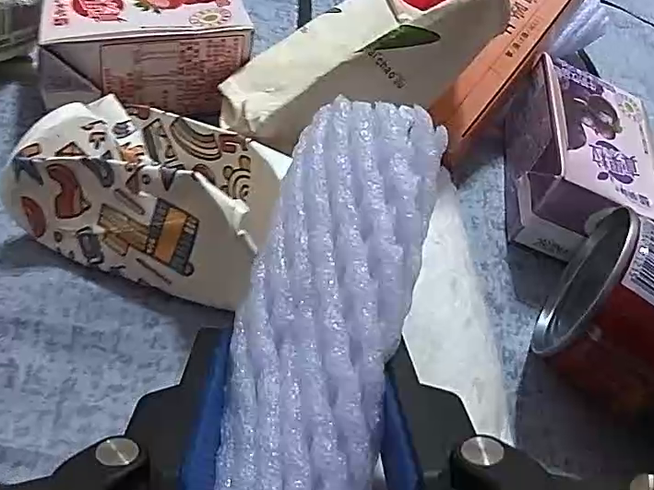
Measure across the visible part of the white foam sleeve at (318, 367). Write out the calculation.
True size ≈ 2.9 cm
Edges: (231, 346), (383, 384)
Size in the image = √((383 − 231)² + (384 − 346)²) = 157 px
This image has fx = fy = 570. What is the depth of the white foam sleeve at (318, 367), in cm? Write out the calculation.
Depth = focal length × true size / size in the image = 570 × 2.9 / 157 = 10.5 cm
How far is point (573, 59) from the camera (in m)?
0.27
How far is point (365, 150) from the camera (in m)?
0.12
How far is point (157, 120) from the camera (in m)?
0.16
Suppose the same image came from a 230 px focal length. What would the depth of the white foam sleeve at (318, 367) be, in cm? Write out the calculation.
Depth = focal length × true size / size in the image = 230 × 2.9 / 157 = 4.2 cm
